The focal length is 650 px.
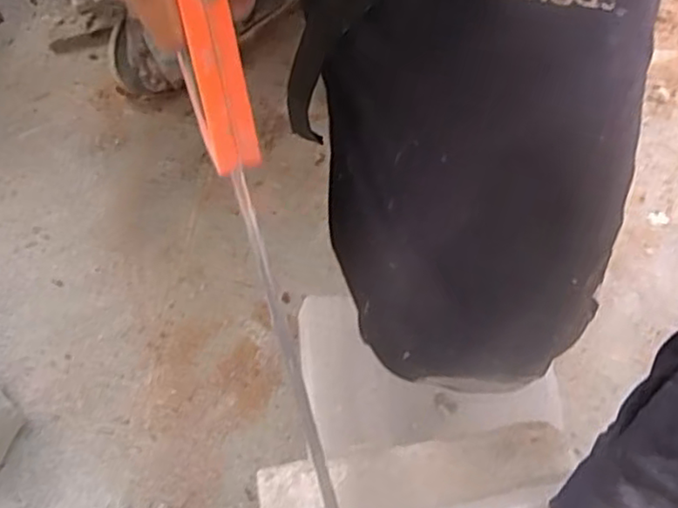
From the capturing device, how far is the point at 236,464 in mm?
555

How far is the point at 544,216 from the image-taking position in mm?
360

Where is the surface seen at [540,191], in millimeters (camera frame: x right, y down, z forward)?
(106, -34, 360)

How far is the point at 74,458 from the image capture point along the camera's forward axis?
53.5 centimetres

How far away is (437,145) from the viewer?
366 millimetres

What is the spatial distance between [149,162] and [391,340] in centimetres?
36.1

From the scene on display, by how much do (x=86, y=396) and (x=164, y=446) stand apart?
0.08 m

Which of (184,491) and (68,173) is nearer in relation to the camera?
(184,491)

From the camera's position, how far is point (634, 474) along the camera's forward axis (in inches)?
11.31

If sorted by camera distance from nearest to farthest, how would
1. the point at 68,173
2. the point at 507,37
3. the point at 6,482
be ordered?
the point at 507,37, the point at 6,482, the point at 68,173

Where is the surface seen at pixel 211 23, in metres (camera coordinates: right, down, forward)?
(-0.058, -0.103, 0.282)

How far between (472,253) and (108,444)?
362 mm

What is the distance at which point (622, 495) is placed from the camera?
29.1 cm

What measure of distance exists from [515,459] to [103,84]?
1.670 ft

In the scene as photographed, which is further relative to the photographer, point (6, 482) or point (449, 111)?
point (6, 482)

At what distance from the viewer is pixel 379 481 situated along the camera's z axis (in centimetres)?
39.8

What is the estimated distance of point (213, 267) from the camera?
23.46 inches

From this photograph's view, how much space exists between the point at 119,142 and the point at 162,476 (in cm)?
32.0

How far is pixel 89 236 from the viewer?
593 millimetres

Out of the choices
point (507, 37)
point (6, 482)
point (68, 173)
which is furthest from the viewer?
point (68, 173)

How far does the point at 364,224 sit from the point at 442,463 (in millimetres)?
157

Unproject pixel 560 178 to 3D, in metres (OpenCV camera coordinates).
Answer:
(0.116, -0.041, 0.359)
